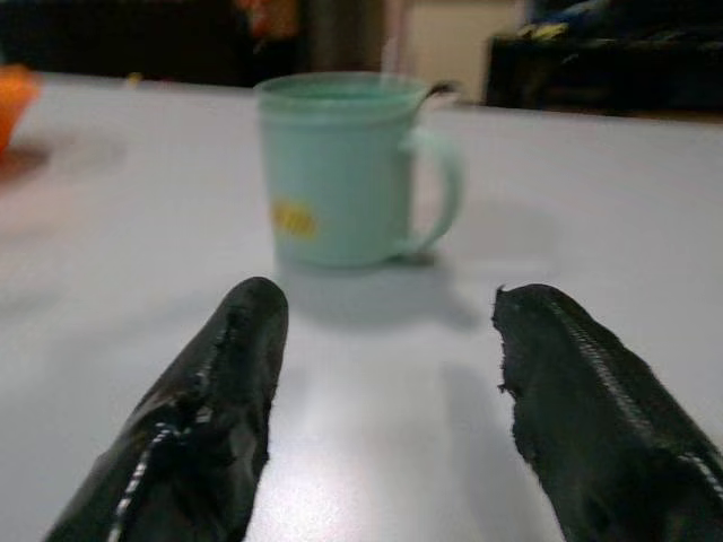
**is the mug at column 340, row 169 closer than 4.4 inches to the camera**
no

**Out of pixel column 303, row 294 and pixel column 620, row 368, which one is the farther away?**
pixel column 303, row 294

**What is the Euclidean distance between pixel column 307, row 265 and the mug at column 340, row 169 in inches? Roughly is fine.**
2 inches

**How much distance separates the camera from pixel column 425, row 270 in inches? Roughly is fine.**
9 inches

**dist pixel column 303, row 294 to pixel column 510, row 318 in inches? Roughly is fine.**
5 inches

